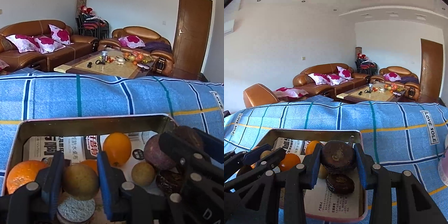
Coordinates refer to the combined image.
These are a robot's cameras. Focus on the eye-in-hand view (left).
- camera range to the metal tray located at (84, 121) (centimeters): 18.9
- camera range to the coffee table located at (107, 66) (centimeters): 153.8
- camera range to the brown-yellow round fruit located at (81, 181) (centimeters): 9.4
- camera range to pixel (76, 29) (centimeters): 363.7
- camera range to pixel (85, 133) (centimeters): 20.3
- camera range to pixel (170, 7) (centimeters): 315.3
